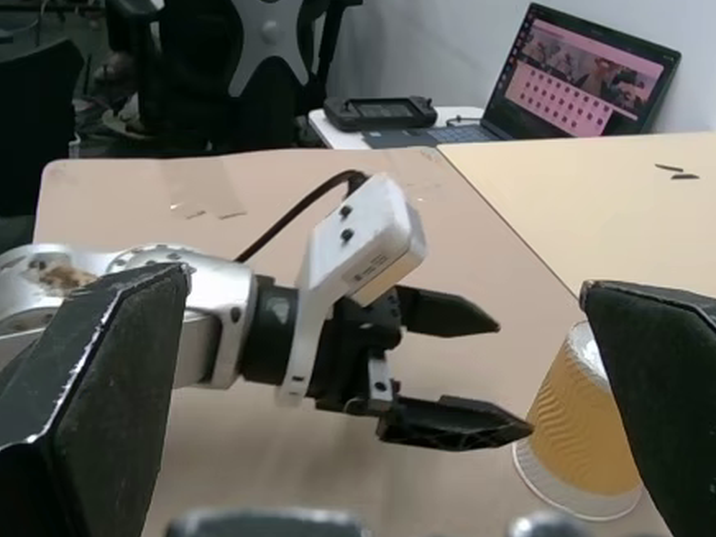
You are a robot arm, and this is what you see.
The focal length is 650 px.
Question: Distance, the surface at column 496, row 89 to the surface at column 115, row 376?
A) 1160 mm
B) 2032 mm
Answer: A)

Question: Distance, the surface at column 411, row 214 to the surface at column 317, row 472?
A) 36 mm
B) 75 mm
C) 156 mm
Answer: C)

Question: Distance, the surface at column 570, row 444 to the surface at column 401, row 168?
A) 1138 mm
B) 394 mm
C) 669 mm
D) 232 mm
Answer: B)

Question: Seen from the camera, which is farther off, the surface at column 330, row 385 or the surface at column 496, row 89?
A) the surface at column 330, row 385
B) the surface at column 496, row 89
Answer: B)

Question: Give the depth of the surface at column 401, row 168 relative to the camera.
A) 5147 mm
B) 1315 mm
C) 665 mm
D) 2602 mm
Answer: C)

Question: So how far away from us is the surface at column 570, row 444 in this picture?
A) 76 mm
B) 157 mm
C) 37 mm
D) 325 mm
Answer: D)

